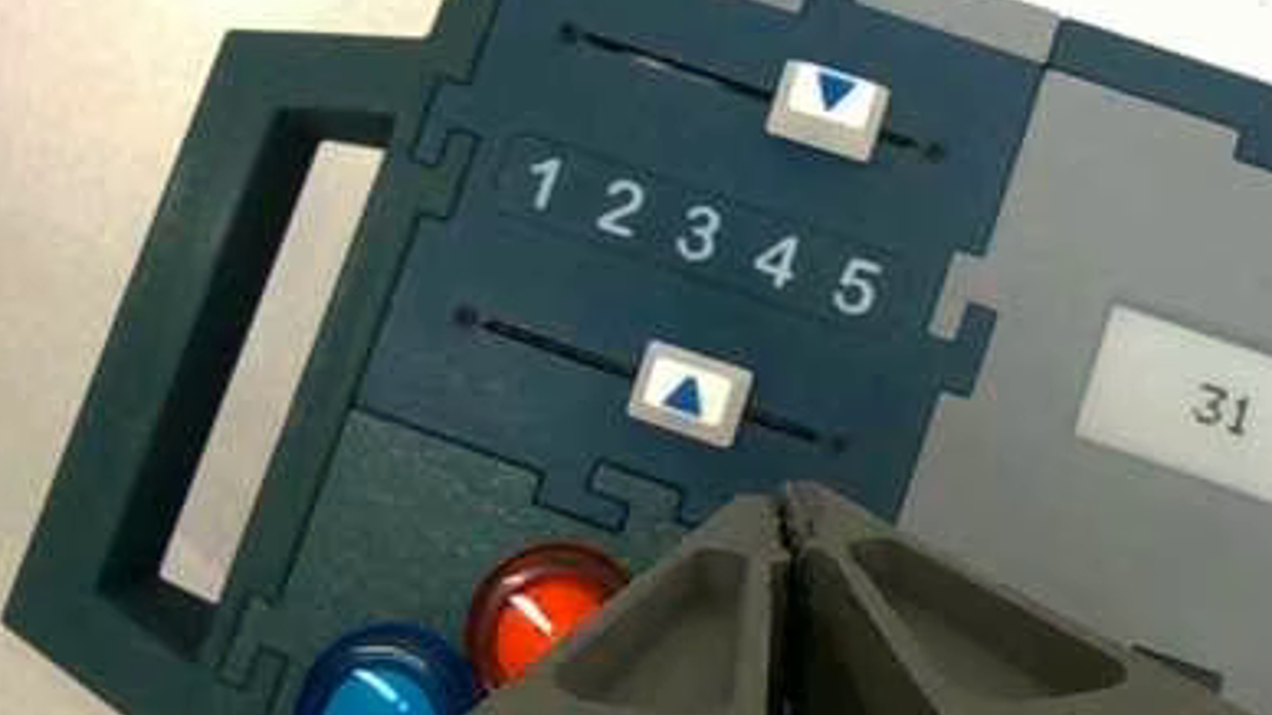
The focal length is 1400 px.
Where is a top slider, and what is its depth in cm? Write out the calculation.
Position in the image: (827, 96)
Endpoints: (775, 92), (881, 128)
Size in the image = sqrt((881 - 775)^2 + (128 - 92)^2) = 112 px
Physical size ≈ 1.9 cm
Distance from the camera = focal length * physical size / size in the image = 1400 * 1.9 / 112 = 23.8 cm
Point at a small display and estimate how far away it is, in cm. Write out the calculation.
Position in the image: (1227, 405)
Endpoints: (1203, 479), (1247, 346)
Size in the image = sqrt((1247 - 1203)^2 + (479 - 346)^2) = 140 px
Physical size ≈ 2.5 cm
Distance from the camera = focal length * physical size / size in the image = 1400 * 2.5 / 140 = 25.0 cm
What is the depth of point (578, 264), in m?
0.251
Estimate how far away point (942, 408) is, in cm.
24.7
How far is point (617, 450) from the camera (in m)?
0.248
